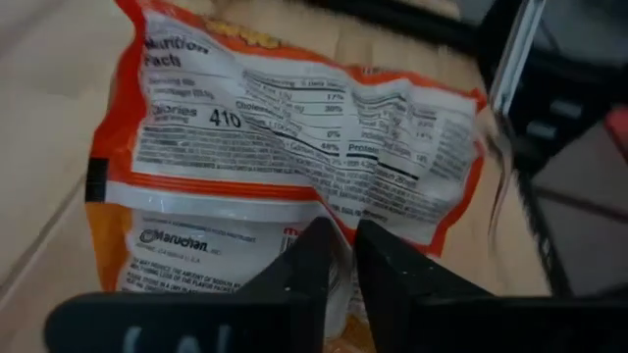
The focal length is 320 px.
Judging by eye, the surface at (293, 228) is 10.4 centimetres from the camera.
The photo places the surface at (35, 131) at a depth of 21.1 centimetres.
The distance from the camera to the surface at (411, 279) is 6.4 centimetres.
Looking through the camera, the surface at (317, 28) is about 38.7 centimetres away.
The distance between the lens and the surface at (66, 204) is 18.8 centimetres.
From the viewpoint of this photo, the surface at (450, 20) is 44.9 centimetres away.
